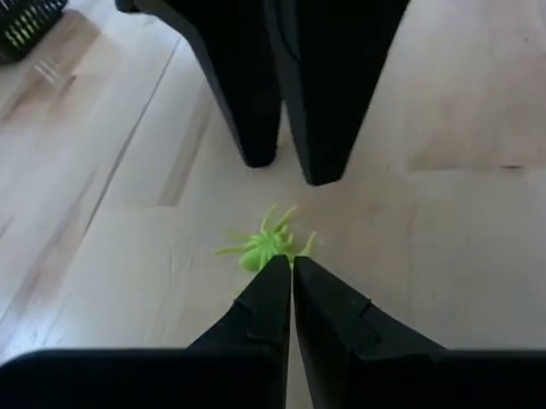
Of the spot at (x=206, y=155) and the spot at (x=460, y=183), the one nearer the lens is the spot at (x=460, y=183).
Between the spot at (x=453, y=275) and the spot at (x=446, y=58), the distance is 9.4 cm.
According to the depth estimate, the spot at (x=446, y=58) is 15.1 cm from the camera.
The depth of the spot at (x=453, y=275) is 10.3 cm.
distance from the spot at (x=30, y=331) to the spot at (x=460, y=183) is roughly 16.3 cm
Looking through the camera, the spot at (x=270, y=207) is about 13.5 cm away.
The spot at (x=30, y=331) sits 13.6 cm from the camera.
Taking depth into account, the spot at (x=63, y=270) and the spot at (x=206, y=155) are 7.7 cm apart.
